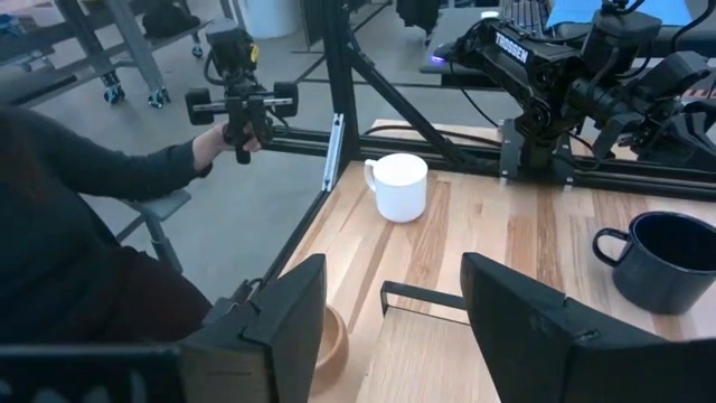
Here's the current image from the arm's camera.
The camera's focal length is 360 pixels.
The axial distance from the jaws to the black mug at (665, 264) is 10.2 in.
The left-right offset of the black mug at (665, 264) with respect to the end effector is 13.1 in to the right.
The gripper's vertical error to the black mug at (665, 264), expressed in its own frame, is 5.9 in down.
